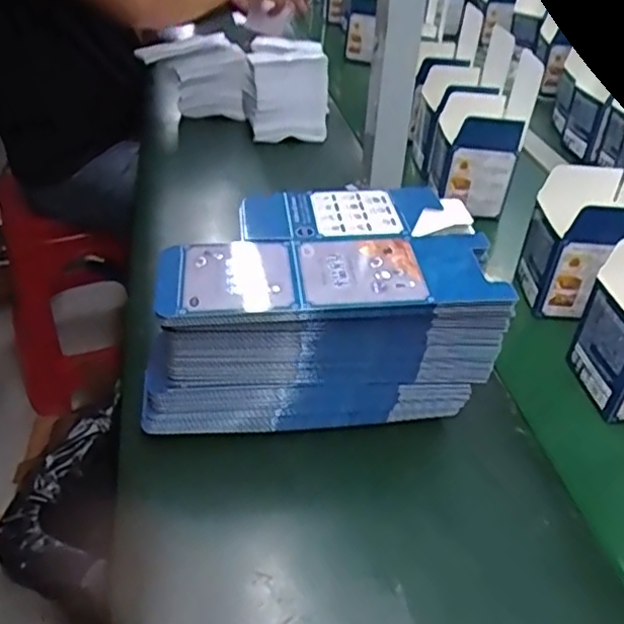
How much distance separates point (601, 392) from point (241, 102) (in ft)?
2.091

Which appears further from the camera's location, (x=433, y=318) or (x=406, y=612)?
(x=433, y=318)

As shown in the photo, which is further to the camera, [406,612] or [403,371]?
[403,371]

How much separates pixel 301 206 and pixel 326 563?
0.869 feet

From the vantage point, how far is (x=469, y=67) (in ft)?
2.756

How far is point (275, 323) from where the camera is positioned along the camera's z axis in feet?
1.420

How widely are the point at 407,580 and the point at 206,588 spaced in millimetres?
126

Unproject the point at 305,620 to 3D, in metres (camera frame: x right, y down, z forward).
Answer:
(-0.004, 0.184, 0.384)

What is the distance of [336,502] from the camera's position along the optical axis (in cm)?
44.7

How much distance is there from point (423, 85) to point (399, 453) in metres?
0.536

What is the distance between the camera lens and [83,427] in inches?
29.68

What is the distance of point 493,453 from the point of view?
18.98 inches

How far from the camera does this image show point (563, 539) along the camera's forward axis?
17.12 inches

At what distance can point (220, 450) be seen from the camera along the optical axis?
18.78 inches

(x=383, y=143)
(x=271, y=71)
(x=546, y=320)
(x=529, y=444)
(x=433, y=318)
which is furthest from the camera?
(x=271, y=71)

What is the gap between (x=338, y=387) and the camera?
476mm

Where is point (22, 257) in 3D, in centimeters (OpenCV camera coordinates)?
(-60.6, -11.4, 135.1)

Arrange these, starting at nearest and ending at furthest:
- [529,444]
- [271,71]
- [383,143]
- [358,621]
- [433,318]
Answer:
[358,621]
[433,318]
[529,444]
[383,143]
[271,71]

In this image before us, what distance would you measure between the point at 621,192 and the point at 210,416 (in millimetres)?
439

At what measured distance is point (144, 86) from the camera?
0.918 meters

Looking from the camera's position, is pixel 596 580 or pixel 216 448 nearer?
pixel 596 580

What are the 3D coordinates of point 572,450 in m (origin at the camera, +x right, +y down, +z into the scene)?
(0.222, 0.118, 0.549)

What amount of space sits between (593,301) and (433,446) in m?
0.185
